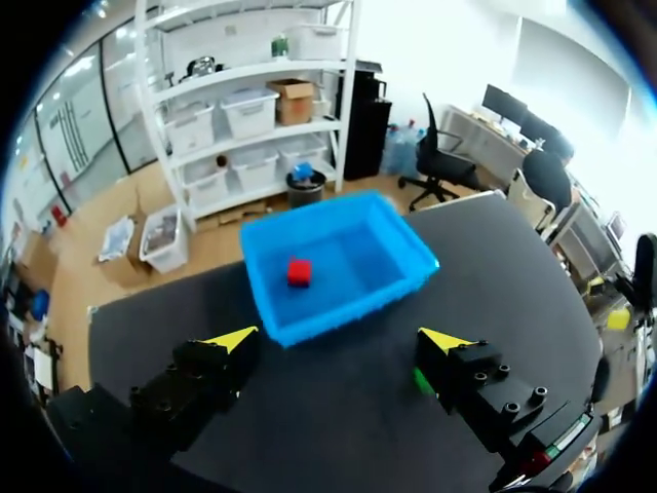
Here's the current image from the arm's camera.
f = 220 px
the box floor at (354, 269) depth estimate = 34 centimetres
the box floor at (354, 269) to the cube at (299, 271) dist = 9 centimetres
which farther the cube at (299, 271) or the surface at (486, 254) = the surface at (486, 254)
